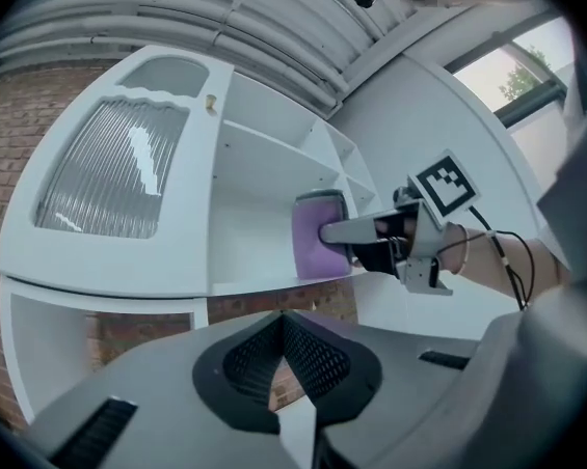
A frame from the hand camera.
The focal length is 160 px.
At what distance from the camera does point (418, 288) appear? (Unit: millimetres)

About 150 mm.

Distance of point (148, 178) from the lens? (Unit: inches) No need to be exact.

About 6 in.

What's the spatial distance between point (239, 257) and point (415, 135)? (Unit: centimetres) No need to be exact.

About 125 cm.

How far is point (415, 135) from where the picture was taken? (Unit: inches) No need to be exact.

About 31 in.

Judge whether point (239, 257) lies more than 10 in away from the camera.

Yes.

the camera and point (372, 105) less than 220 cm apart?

Yes.

